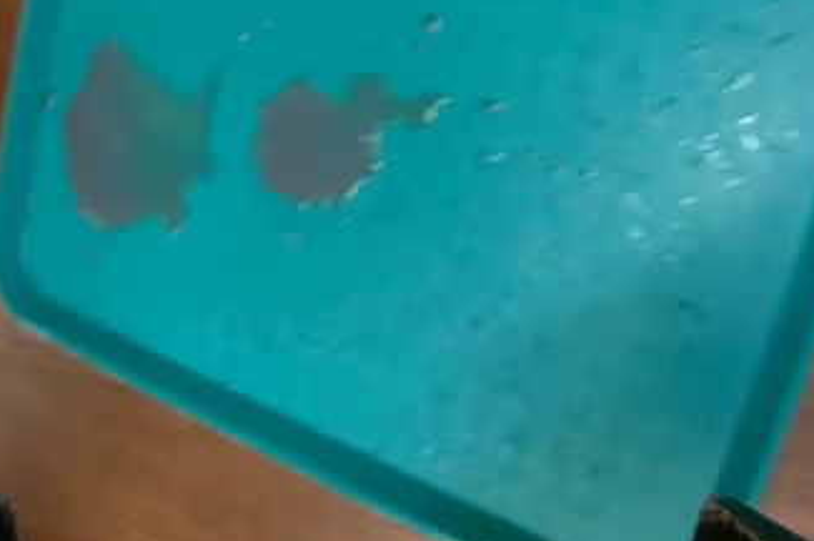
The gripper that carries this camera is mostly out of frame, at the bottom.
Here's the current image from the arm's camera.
gripper has to go left to reach the tray at (577, 3)?
No
What forward distance along the gripper's pointing direction separates the fingertips from the tray at (577, 3) (m)?
That'd be 0.260 metres.
Gripper vs the tray at (577, 3) in the camera picture: move up or move down to point straight at it?
Looks like up.
